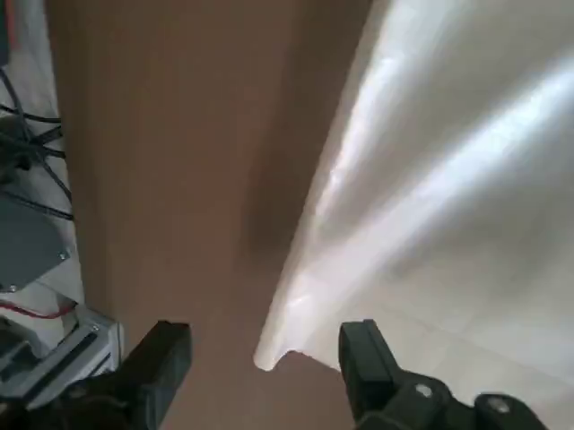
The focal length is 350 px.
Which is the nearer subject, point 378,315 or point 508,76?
point 508,76

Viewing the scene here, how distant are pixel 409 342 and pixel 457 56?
0.532 feet

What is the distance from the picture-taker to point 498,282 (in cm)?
17.4

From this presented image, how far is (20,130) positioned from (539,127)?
31.3 centimetres

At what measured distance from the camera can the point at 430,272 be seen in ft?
0.612

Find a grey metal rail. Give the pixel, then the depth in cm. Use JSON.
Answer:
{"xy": [77, 357], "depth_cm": 32.7}

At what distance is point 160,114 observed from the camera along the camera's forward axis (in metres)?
0.203

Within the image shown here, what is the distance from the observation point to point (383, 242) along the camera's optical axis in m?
0.188

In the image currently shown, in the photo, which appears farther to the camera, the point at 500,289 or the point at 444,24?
the point at 500,289

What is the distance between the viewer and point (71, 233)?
297 millimetres

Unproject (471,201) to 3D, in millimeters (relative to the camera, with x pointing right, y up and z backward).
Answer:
(84, 8, -160)

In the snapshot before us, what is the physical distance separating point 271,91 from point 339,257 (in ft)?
0.326

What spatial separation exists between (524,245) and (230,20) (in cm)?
17.4

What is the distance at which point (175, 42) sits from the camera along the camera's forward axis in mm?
178

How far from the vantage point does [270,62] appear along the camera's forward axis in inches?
6.53

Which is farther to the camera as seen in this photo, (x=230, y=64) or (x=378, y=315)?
(x=378, y=315)

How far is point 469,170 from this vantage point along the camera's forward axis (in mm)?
154

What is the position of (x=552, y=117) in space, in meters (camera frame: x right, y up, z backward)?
(0.103, 0.039, -0.134)
